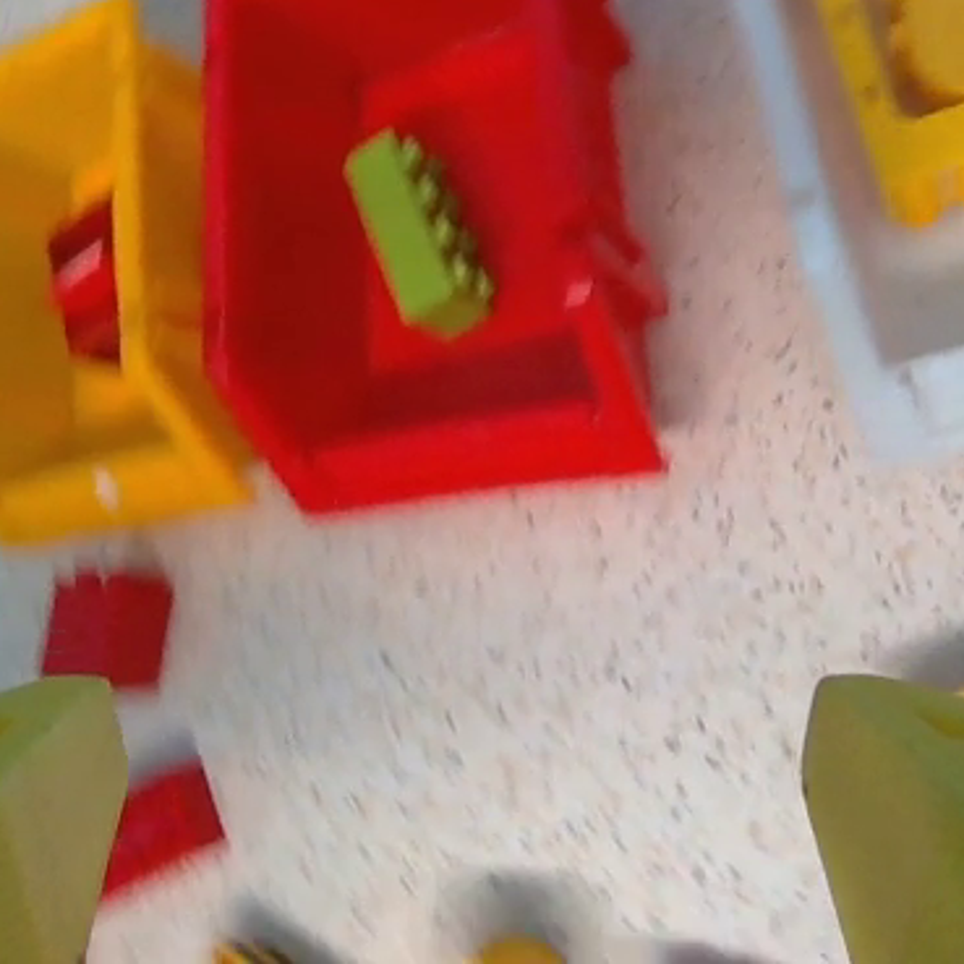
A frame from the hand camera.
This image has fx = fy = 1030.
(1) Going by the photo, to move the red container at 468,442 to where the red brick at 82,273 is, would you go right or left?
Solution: left
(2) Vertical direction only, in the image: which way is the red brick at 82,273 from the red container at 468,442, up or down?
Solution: up
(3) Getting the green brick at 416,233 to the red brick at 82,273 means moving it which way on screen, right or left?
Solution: left
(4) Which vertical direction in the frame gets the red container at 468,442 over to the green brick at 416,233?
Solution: up
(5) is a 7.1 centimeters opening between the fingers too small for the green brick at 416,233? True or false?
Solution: False
